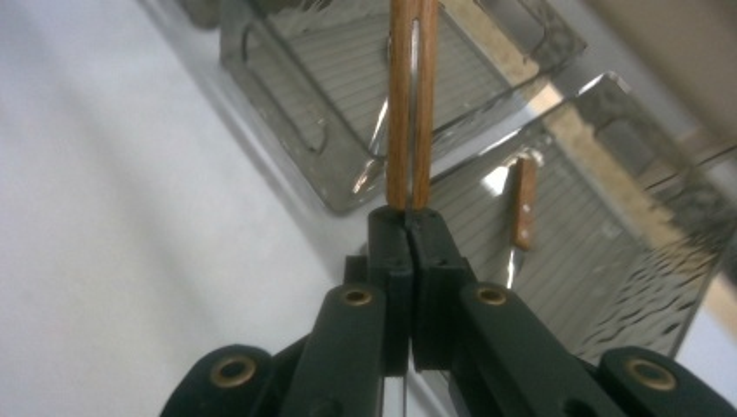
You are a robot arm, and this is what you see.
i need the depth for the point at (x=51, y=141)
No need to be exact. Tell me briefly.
The camera is 21 cm from the point at (x=51, y=141).
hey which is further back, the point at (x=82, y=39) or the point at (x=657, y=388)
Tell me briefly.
It's the point at (x=82, y=39).
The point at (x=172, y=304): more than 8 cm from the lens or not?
yep
